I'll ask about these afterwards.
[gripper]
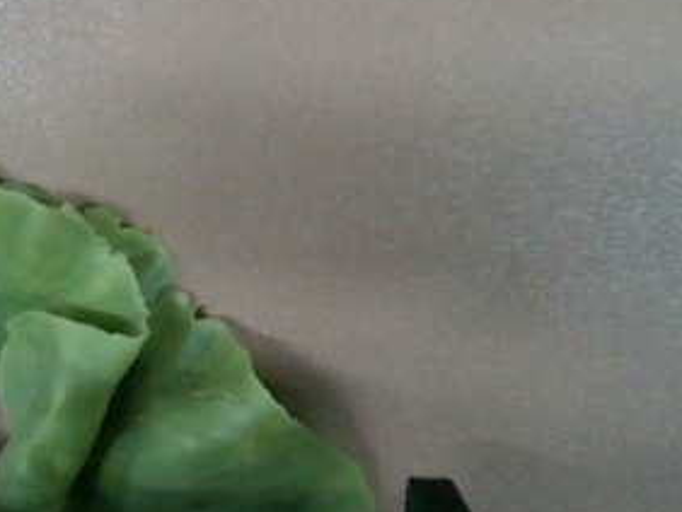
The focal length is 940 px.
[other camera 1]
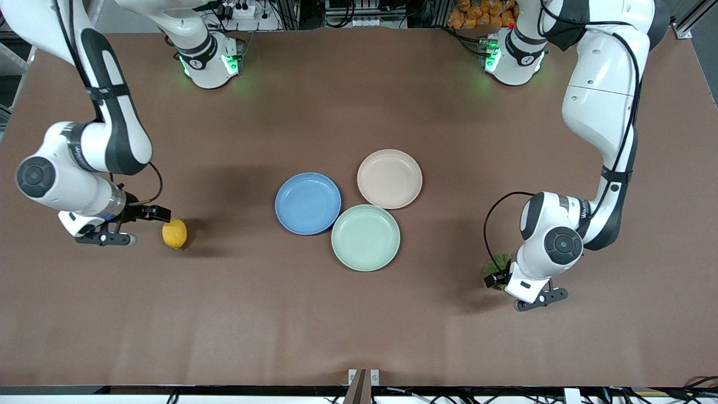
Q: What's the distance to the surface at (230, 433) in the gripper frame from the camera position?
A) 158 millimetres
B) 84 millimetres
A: A
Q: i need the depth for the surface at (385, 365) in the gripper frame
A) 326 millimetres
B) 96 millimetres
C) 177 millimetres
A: C
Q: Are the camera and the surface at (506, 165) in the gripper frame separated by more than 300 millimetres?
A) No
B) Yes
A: A
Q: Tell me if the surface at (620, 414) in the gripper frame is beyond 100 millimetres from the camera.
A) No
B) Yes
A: B
